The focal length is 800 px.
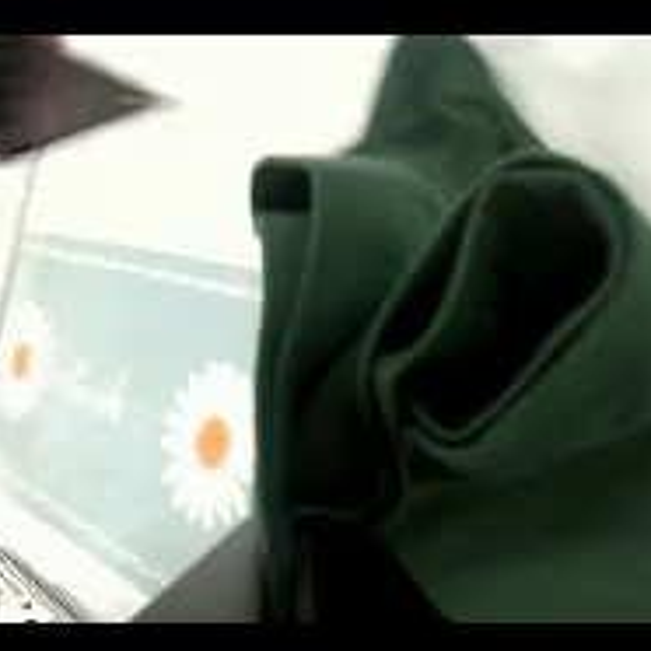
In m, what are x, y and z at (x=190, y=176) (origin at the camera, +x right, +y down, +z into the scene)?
(-0.112, -0.123, 0.667)

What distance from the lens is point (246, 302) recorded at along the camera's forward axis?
0.595 meters

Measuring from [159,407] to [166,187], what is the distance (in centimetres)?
19.0

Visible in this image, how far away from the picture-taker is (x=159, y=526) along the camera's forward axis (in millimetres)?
622

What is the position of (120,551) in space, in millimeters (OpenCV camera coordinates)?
(-170, 188, 649)

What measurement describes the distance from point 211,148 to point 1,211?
36.5 cm

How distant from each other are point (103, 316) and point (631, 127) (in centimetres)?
47.3

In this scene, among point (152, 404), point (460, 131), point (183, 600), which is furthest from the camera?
point (152, 404)

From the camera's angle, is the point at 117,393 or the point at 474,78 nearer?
the point at 474,78

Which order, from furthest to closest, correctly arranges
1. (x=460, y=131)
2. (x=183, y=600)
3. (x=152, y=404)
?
(x=152, y=404) > (x=460, y=131) > (x=183, y=600)

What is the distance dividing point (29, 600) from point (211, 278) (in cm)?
36.5

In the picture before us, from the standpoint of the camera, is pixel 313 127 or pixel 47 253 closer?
pixel 313 127

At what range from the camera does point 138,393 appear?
66.7 cm

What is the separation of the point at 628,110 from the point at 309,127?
224 mm

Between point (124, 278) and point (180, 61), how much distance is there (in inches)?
7.64

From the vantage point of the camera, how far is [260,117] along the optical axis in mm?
617

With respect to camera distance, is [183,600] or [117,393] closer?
[183,600]

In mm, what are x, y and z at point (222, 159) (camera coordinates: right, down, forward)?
(-82, -132, 642)

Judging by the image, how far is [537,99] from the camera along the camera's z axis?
46.1 centimetres

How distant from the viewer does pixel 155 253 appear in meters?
0.683

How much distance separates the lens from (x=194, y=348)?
626 mm

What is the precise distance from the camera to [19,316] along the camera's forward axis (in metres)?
0.830

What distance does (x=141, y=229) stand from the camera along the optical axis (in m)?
0.703
